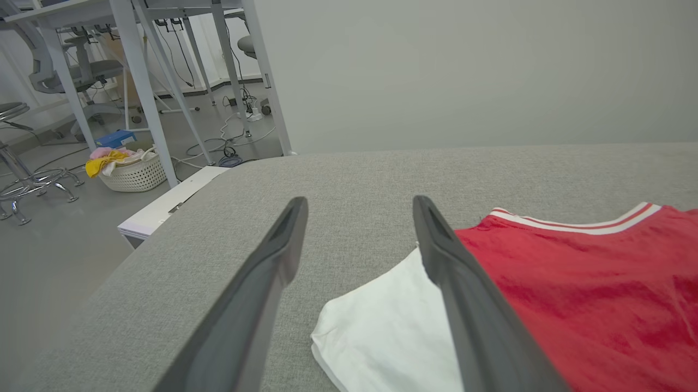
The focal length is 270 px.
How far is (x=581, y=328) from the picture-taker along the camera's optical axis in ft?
0.529

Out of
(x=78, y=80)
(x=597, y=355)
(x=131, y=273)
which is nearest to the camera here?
(x=597, y=355)

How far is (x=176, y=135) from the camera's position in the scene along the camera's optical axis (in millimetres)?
1839

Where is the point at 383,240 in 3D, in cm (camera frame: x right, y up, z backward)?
(3.5, -5.3, -26.1)

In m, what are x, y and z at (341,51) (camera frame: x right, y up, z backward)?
(-0.014, 0.304, -0.590)

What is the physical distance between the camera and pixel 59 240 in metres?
1.010

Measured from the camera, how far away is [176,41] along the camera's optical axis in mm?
2149

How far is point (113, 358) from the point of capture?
0.667ft

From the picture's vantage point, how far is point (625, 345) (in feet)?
0.486

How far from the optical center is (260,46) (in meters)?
0.615

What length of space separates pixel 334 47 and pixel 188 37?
2.126 meters

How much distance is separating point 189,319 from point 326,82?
21.98 inches

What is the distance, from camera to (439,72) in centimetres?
57.8

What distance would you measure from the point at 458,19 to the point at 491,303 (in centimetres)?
60.8

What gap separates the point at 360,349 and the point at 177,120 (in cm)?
256.9

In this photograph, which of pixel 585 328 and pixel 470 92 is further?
pixel 470 92

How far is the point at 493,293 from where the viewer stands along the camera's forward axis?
6.5cm

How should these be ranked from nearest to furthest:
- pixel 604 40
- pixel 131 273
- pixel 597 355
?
pixel 597 355, pixel 131 273, pixel 604 40

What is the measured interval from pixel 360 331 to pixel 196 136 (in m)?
1.369

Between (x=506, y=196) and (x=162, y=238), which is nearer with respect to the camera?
(x=506, y=196)

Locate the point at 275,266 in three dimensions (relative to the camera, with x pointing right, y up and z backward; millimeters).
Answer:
(-20, -22, -74)

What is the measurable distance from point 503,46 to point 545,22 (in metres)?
0.079

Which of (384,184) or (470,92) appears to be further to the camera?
(470,92)
